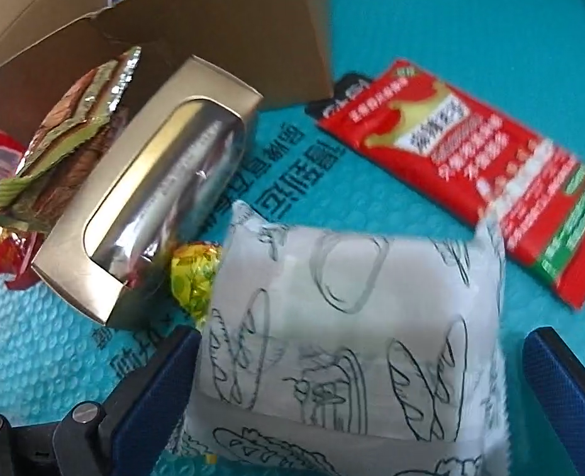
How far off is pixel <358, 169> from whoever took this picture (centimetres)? 15.6 cm
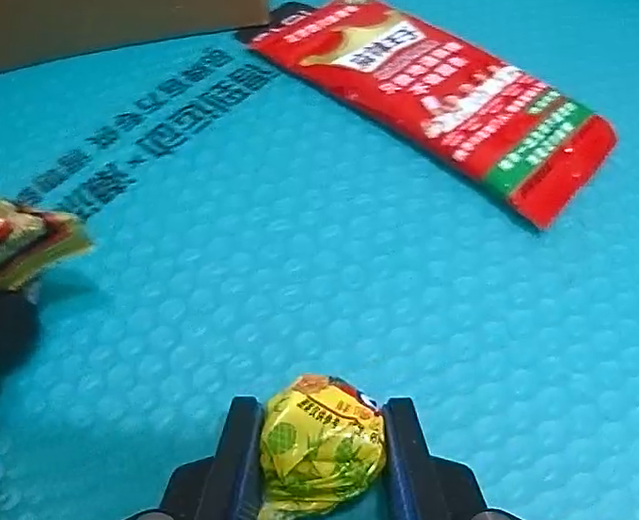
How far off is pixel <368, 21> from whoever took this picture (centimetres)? 21.2 cm
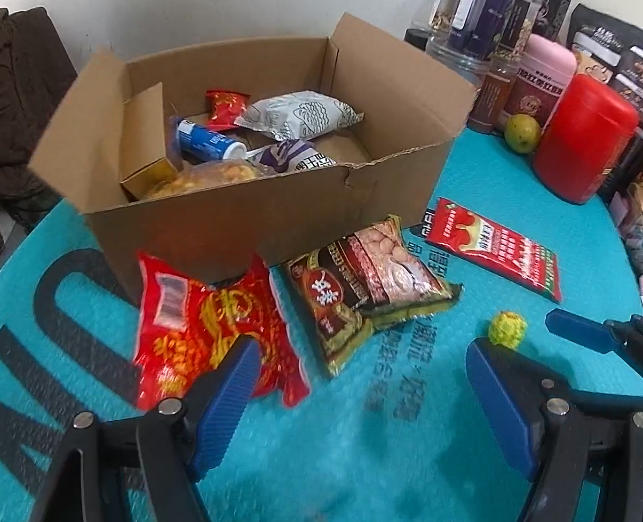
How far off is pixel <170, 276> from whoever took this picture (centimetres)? 16.3 cm
